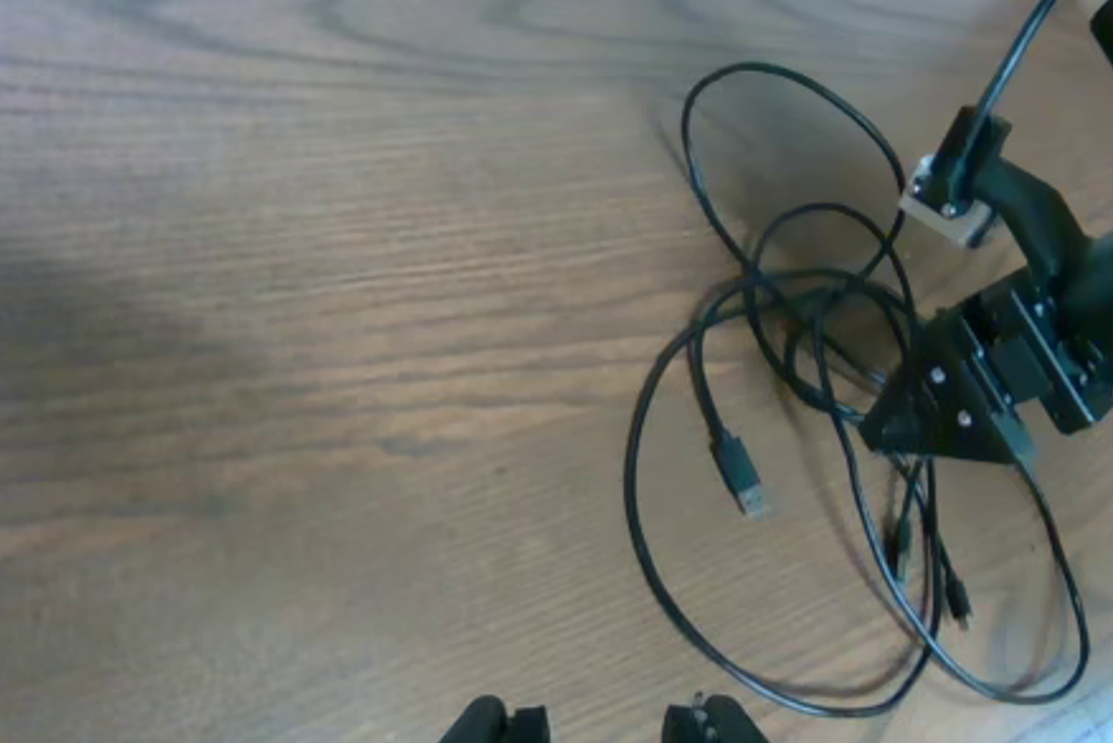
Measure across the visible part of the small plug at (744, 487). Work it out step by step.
True span: about 4.4 cm
Endpoints: (723, 437), (757, 516)
Apparent span = sqrt((757 - 723)^2 + (516 - 437)^2) = 86 px
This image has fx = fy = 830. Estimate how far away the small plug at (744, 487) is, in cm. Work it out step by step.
Distance from the camera = focal length * true span / apparent span = 830 * 4.4 / 86 = 42.5 cm
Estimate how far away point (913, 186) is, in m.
0.35
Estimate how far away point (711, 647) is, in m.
0.38
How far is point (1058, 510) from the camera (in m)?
0.53
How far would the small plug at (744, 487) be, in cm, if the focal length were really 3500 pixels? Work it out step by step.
Distance from the camera = focal length * true span / apparent span = 3500 * 4.4 / 86 = 179.1 cm
